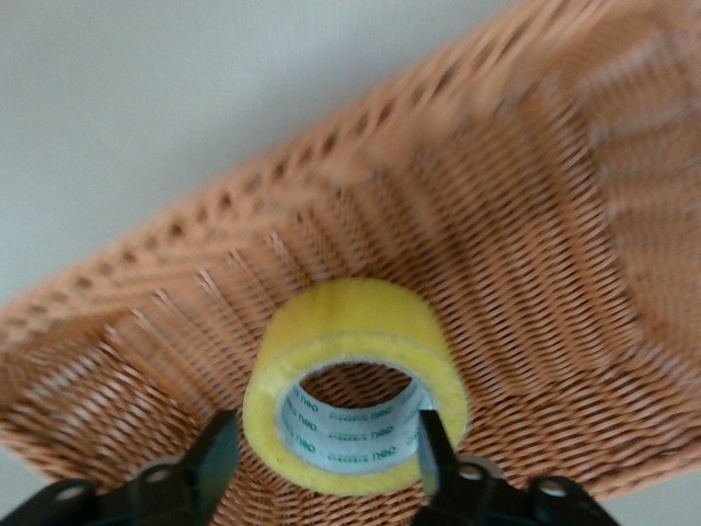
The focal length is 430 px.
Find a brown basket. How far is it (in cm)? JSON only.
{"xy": [515, 181], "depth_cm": 21.3}
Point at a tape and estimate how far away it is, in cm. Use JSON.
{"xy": [326, 448], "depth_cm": 23.5}
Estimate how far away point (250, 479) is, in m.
0.293
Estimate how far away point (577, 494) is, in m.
0.100
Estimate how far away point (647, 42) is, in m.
0.152
